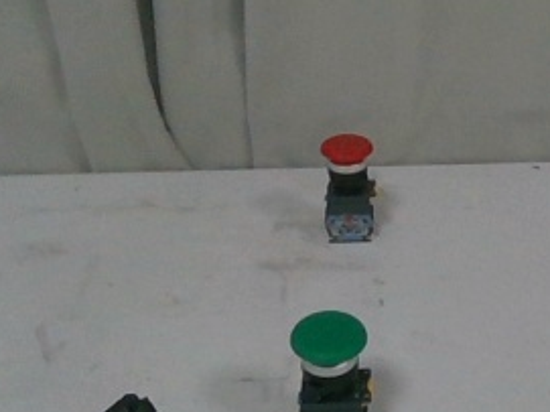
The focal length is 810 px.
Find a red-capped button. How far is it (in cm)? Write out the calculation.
Position in the image: (346, 151)
Edge pixels: (321, 150), (372, 150)
Size in pixels = 372 - 321 = 51 px
Physical size ≈ 3.6 cm
Distance from the camera = focal length × physical size / size in pixels = 810 × 3.6 / 51 = 57.2 cm
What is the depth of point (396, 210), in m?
0.65
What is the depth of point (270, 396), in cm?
47.2
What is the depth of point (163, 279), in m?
0.57
